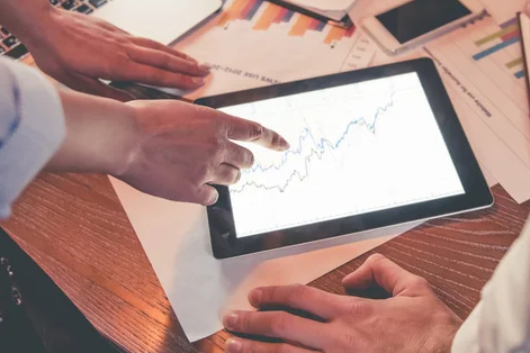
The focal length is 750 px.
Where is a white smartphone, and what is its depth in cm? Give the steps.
Pixel: (419, 15)
Opposite edges: (365, 29), (476, 0)
Apparent span = √((476 - 365)² + (29 - 0)²) = 115 px
Physical span ≈ 11.6 cm
Depth = focal length · physical span / apparent span = 750 · 11.6 / 115 = 75.7 cm
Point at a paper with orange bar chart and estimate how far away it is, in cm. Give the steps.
Pixel: (270, 45)
Opposite edges: (178, 45), (374, 47)
Apparent span = √((374 - 178)² + (47 - 45)²) = 196 px
Physical span ≈ 19.7 cm
Depth = focal length · physical span / apparent span = 750 · 19.7 / 196 = 75.4 cm
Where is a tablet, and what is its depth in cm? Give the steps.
Pixel: (347, 160)
Opposite edges: (207, 209), (461, 128)
Apparent span = √((461 - 207)² + (209 - 128)²) = 267 px
Physical span ≈ 23.1 cm
Depth = focal length · physical span / apparent span = 750 · 23.1 / 267 = 64.9 cm
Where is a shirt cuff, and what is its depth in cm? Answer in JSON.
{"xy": [19, 145], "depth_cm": 49.2}
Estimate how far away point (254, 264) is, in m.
0.625
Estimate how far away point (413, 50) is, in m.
0.733
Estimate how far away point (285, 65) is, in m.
0.735
